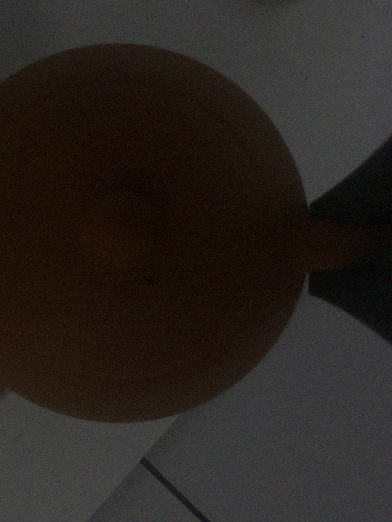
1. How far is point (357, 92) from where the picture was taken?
Roughly 36.1 centimetres.
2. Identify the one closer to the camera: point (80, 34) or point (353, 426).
Point (80, 34).
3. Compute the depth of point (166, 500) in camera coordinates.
Roughly 34.0 centimetres.
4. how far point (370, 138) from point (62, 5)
Roughly 29.8 centimetres.
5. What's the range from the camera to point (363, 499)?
Roughly 36.6 centimetres.
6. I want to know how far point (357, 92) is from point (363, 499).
Roughly 29.6 centimetres.
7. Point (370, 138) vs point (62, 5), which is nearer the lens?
Point (62, 5).
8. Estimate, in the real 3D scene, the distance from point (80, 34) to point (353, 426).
Roughly 32.8 centimetres.
